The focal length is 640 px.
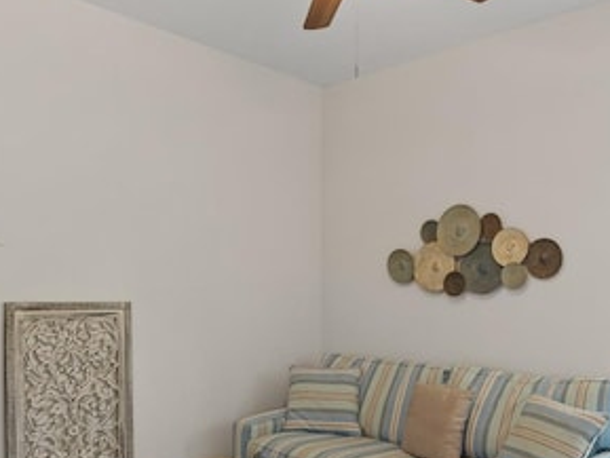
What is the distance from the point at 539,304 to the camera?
3.40 m

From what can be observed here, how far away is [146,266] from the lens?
3.74m

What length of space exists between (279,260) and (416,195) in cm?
104

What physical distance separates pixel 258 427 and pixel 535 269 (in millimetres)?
1805

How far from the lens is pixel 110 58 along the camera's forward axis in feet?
12.1

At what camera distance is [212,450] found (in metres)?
3.93

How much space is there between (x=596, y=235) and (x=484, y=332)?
2.80 feet

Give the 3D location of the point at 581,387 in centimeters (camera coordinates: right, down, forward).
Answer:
(137, 79, 300)

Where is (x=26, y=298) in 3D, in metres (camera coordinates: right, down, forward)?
(-1.34, 0.36, 3.29)

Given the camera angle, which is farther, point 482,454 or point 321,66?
point 321,66

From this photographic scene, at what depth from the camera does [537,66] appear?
3533 mm

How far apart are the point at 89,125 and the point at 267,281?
1.45 meters

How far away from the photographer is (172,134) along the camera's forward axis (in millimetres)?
3927

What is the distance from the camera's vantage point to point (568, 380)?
308 cm

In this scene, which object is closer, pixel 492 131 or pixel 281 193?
pixel 492 131

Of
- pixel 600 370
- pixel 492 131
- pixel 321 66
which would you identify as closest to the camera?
pixel 600 370

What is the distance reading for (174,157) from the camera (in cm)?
392

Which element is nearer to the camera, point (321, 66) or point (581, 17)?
point (581, 17)

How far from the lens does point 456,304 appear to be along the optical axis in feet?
12.5

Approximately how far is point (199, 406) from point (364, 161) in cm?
194

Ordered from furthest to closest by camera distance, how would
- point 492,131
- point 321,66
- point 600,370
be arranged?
point 321,66, point 492,131, point 600,370

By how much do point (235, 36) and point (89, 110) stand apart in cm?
95

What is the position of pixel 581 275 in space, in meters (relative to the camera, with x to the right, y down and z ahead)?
(1.46, 0.25, 3.24)
